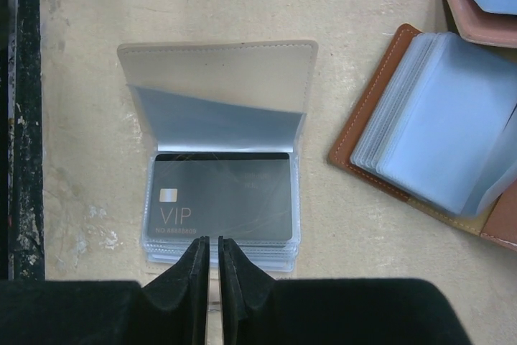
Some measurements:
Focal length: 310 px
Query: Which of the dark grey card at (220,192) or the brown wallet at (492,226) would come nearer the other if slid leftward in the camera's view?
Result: the brown wallet
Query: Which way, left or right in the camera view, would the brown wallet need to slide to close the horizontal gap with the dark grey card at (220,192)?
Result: left
